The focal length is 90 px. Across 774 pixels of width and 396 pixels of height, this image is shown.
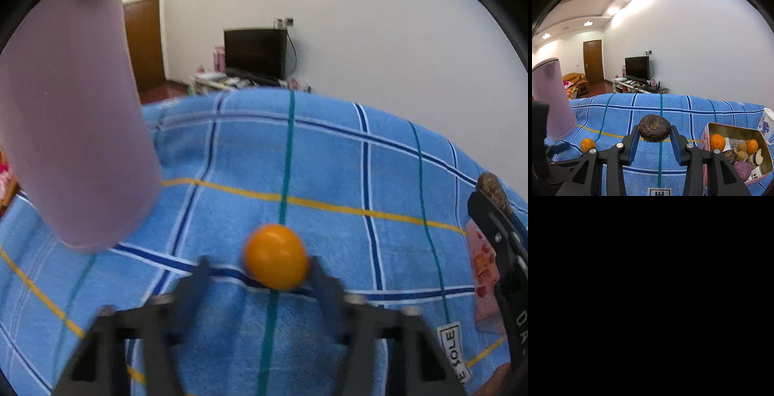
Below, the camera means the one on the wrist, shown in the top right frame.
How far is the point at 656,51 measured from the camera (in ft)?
4.749

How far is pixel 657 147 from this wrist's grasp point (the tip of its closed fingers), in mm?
79

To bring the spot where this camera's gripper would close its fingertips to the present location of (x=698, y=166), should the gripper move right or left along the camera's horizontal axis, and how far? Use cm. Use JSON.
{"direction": "right", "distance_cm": 3.0}

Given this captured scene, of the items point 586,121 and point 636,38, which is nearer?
point 586,121

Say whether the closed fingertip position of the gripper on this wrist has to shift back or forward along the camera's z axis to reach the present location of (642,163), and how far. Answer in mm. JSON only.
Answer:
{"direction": "forward", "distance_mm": 19}

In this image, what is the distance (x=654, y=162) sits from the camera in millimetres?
151

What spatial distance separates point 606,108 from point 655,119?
19.1cm

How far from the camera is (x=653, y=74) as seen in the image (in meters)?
1.693

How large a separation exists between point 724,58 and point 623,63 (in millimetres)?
2366

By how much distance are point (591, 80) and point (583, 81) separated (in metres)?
1.085

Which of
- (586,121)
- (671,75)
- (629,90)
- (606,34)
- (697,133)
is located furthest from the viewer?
(606,34)

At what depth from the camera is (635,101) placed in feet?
0.839

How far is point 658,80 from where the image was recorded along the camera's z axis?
1650 mm

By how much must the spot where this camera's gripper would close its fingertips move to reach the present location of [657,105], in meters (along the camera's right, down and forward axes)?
(0.007, -0.032, 0.118)

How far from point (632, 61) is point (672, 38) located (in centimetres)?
97.8

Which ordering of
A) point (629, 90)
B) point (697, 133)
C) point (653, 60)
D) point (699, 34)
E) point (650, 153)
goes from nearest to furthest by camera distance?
point (650, 153)
point (697, 133)
point (699, 34)
point (653, 60)
point (629, 90)

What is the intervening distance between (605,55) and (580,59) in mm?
1174

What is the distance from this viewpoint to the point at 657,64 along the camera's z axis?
1.542 metres

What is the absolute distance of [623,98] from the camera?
0.870 ft

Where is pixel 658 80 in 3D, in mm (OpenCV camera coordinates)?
(77, -417, 1650)

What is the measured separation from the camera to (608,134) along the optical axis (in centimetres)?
20.5

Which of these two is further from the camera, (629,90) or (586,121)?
(629,90)

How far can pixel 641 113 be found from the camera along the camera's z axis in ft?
0.779

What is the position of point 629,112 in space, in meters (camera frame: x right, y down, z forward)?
(-0.064, 0.022, 0.240)

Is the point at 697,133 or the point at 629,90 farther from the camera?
the point at 629,90

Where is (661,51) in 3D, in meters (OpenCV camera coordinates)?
(0.120, -0.884, 1.384)

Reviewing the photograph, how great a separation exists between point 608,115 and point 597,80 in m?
4.357
